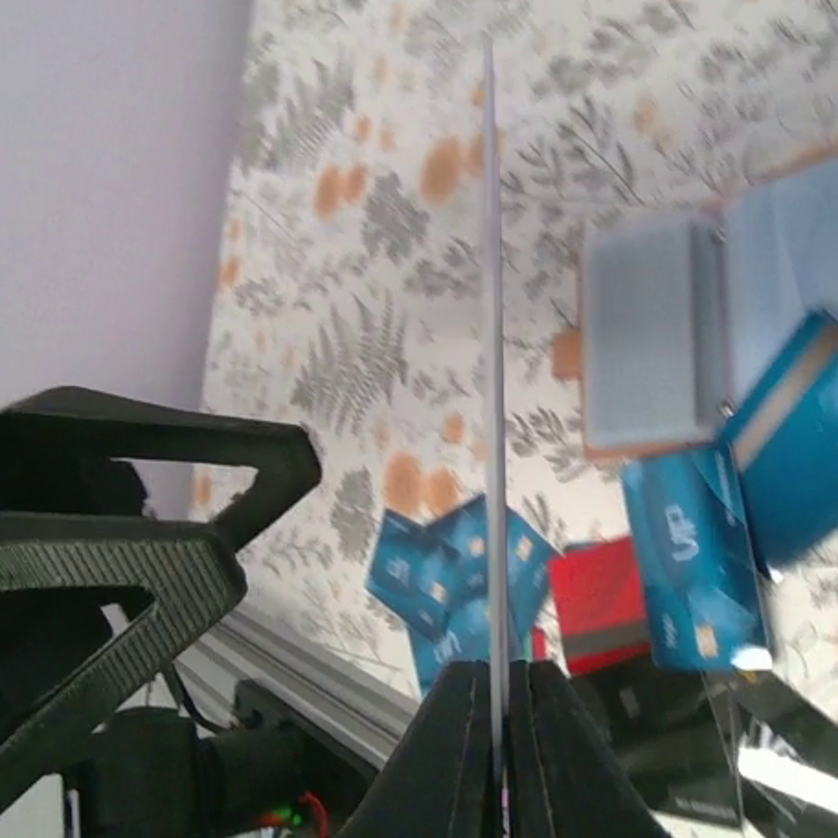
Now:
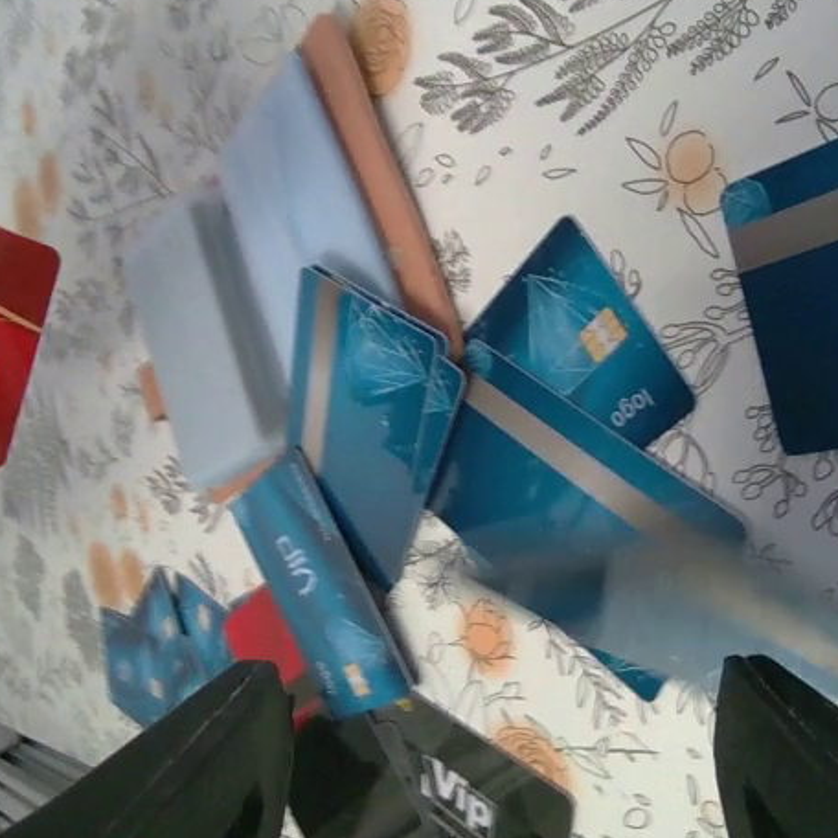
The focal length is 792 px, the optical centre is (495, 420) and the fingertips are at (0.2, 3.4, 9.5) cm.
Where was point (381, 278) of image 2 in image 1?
out of view
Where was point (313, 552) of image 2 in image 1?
[706, 529]
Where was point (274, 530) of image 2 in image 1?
[667, 501]
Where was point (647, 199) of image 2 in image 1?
out of view
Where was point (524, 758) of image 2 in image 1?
out of view
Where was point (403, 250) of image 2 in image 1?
out of view
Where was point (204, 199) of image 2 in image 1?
[698, 223]
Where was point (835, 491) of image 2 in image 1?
out of view
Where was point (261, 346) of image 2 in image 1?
[724, 355]
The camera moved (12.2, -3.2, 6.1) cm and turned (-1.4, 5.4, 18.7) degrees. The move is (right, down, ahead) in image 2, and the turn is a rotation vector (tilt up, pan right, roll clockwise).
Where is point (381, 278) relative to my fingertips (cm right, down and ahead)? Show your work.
Match in image 1: out of view, so can't triangulate
Depth ~ 21.4 cm
Right of the camera = (x - centre x) * depth / focal length = (381 - 495) * 21.4 / 792 = -3.1 cm
Down from the camera = (y - centre y) * depth / focal length = (278 - 420) * 21.4 / 792 = -3.8 cm
Offset = (right, down, depth) - fingertips = (-3.1, -3.8, 21.4) - (0.2, 3.4, 9.5) = (-3.3, -7.2, 11.9) cm
If I closed now, would that point be between the fingertips? no
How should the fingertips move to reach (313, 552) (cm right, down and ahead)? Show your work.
Match in image 1: (706, 529)
Lens distortion: small
Without the rotation = (706, 529) rotated by (1.4, -5.4, -18.7) degrees = (649, 448)
Shift in x = 649 - 313 = 336 px
Pixels from centre = 649 - 495 = 154 px
Depth = (focal length * move right - pixels from centre * move ahead) / shift = (792 * 12.2 - 154 * 6.1) / 336 = (9662.4 - 939.4) / 336 = 8723 / 336 = 26.0 cm
Right of the camera = (x - centre x) * depth / focal length = (313 - 495) * 26.0 / 792 = -6.0 cm
Down from the camera = (y - centre y) * depth / focal length = (552 - 420) * 26.0 / 792 = 4.3 cm
Offset = (right, down, depth) - fingertips = (-6.0, 4.3, 26.0) - (0.2, 3.4, 9.5) = (-6.2, 0.9, 16.5) cm
If I closed now, would that point be between the fingertips? no
